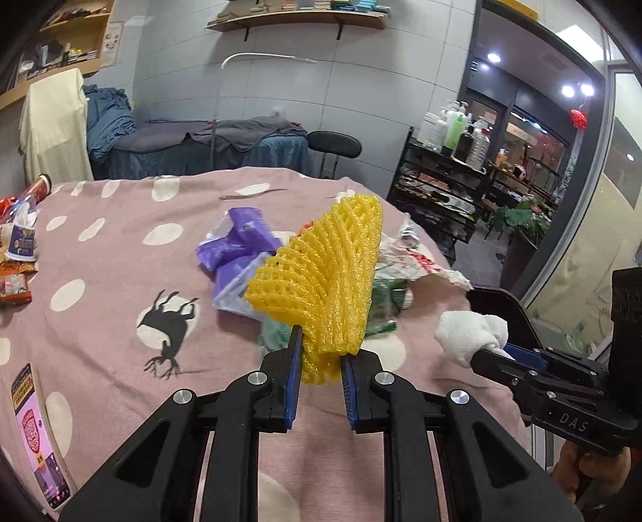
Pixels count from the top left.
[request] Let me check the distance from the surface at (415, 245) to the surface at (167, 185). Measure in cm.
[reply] About 48.3 cm
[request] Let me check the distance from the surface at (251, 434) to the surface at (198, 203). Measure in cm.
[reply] About 42.8 cm
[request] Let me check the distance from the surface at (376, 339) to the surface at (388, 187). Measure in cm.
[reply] About 131.4 cm
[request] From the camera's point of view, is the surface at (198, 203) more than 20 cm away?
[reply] Yes
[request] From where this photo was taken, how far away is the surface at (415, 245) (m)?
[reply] About 0.280 m
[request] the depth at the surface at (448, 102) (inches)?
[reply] About 38.4 in
